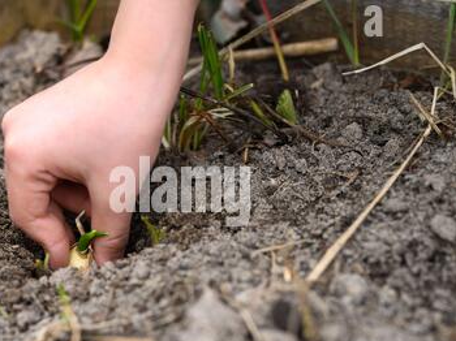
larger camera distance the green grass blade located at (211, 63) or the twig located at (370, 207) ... The green grass blade.
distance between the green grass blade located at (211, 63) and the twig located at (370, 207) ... 0.161 meters.
